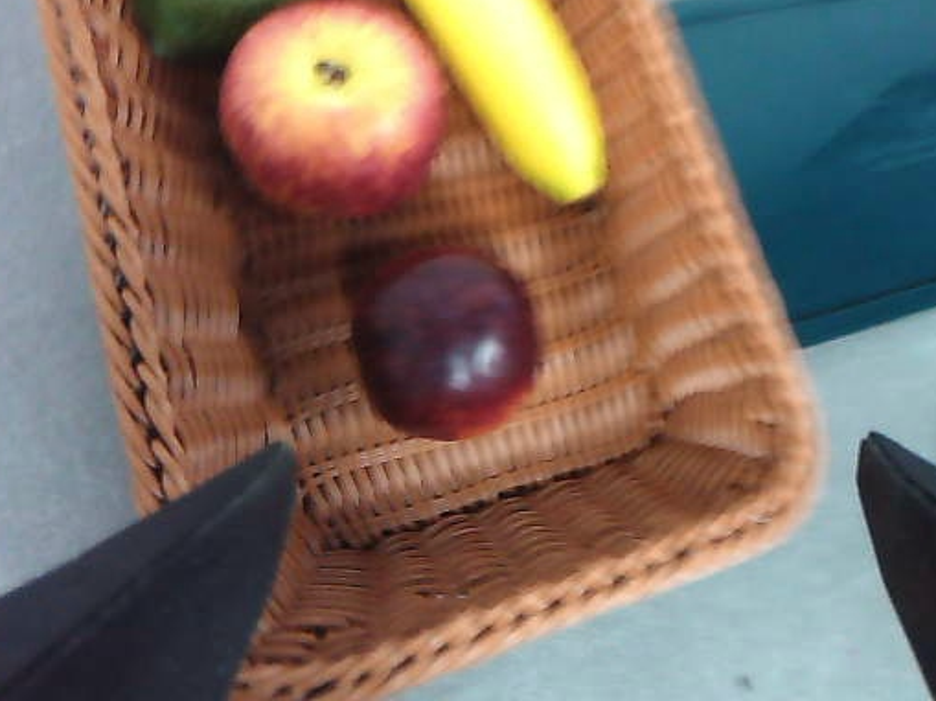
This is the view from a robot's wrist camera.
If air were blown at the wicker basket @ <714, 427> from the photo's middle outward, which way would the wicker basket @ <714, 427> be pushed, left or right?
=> right
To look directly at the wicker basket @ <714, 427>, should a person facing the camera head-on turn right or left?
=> left
